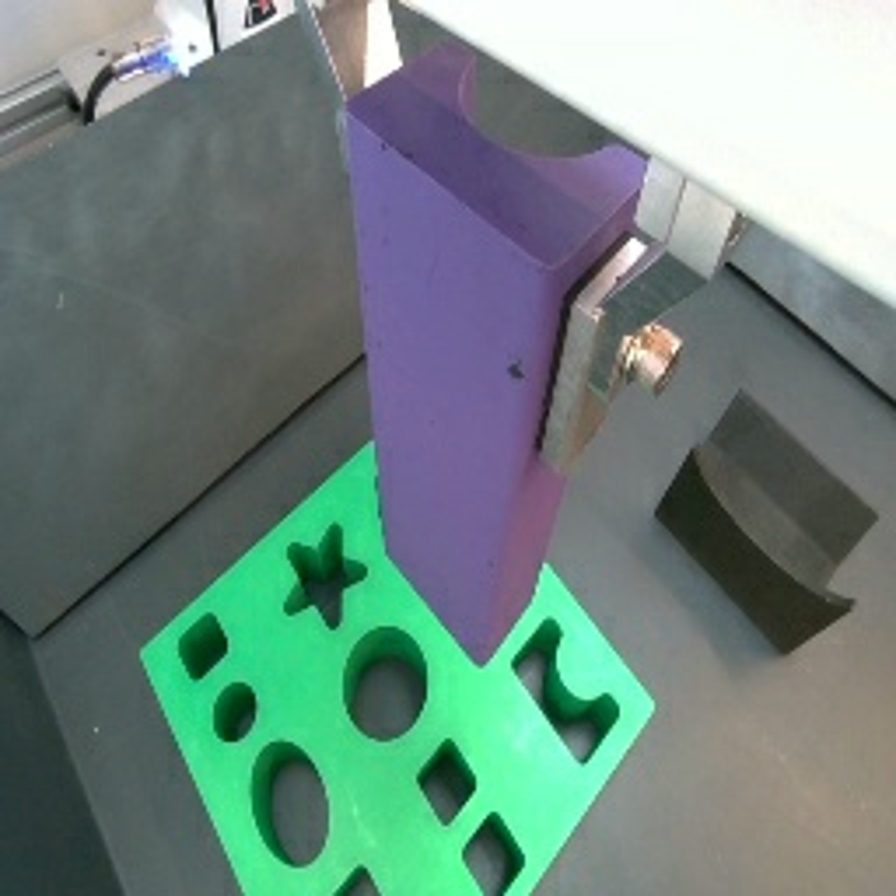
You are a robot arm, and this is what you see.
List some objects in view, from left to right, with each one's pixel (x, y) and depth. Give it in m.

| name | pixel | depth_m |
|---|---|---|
| green shape sorter board | [502, 761] | 0.314 |
| black curved block | [757, 509] | 0.437 |

